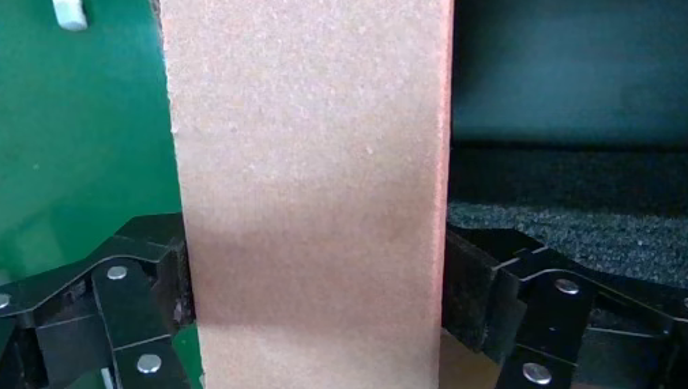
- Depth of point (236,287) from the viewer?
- 140 mm
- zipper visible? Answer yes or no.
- no
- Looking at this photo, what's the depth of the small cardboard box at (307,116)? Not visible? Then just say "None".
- 124 mm
